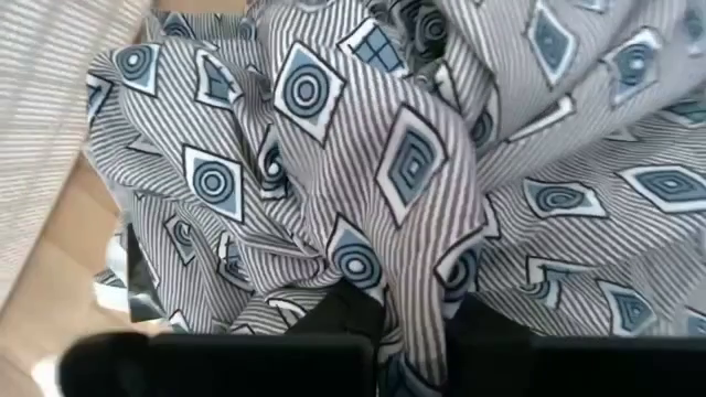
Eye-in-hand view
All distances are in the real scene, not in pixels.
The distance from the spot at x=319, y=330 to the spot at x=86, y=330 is 26 centimeters.
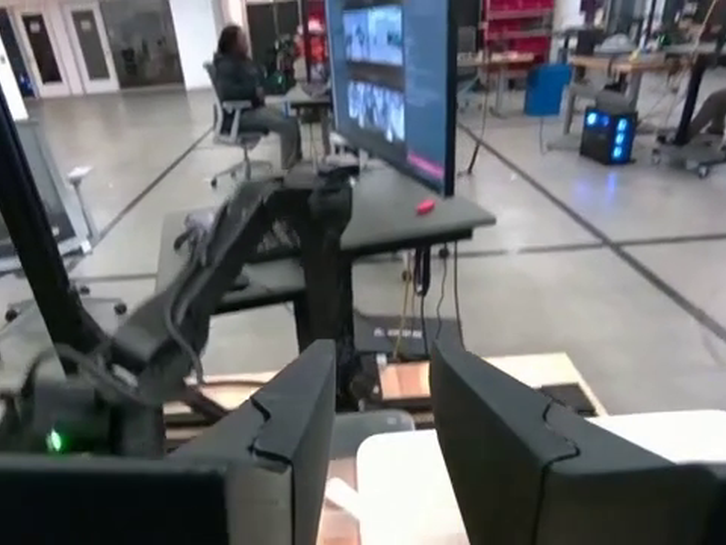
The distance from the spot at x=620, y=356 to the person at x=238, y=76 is 312 centimeters.
